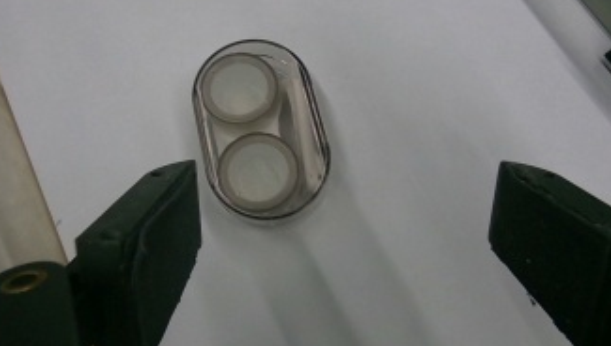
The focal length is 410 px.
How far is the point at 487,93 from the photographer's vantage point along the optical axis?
0.516 ft

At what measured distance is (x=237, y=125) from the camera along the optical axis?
0.449 ft

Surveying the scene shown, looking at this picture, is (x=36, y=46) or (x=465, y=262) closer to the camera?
(x=465, y=262)

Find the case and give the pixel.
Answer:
[260,128]

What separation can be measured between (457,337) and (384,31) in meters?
0.117

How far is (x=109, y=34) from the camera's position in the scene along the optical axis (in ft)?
0.536

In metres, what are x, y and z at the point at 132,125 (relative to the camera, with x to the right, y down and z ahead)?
(-0.065, -0.018, 0.154)

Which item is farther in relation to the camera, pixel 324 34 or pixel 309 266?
pixel 324 34

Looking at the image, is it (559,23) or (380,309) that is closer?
(380,309)

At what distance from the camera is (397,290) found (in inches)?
5.49

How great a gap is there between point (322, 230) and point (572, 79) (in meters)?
0.116

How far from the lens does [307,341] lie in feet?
0.445

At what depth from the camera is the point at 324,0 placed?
167mm

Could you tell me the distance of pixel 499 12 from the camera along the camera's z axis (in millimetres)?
166

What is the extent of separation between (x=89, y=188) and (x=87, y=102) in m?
0.034

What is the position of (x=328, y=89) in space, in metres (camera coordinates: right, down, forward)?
(0.009, -0.032, 0.158)

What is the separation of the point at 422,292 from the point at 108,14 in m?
0.163

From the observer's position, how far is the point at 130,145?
0.152 metres
